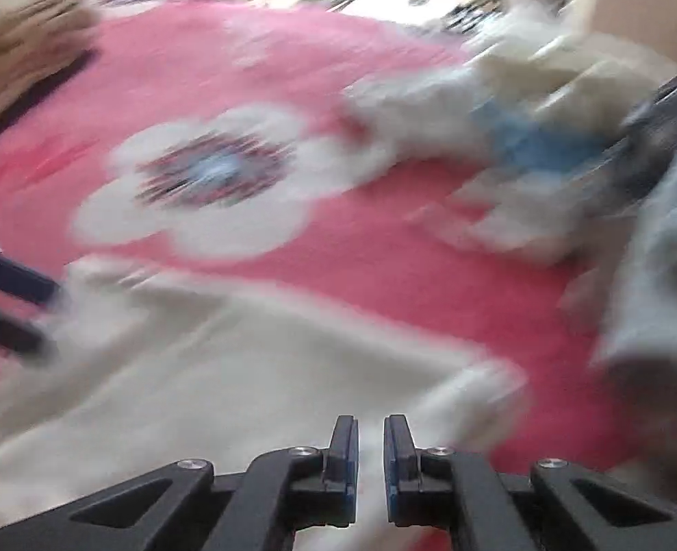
distance from the spot at (x=324, y=350) to the folded white garment seen at (x=238, y=377) = 5.2cm
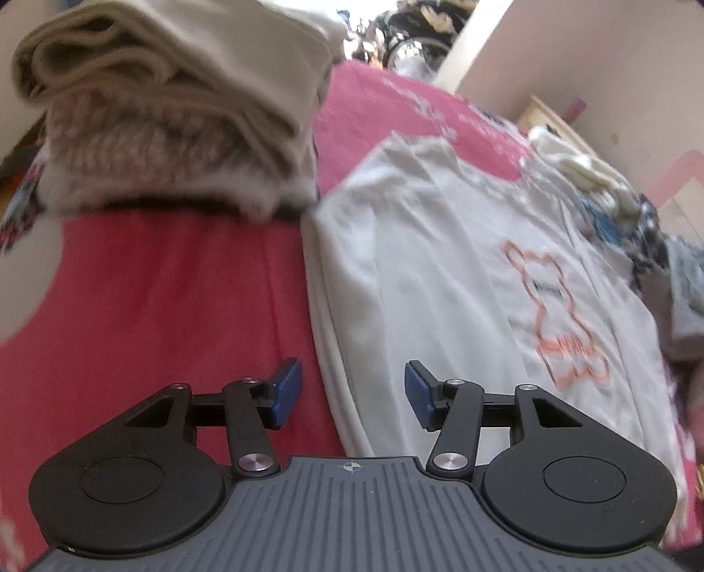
distance from the pink blanket seen at (x=176, y=308) to the spot at (x=533, y=135) = 78.9cm
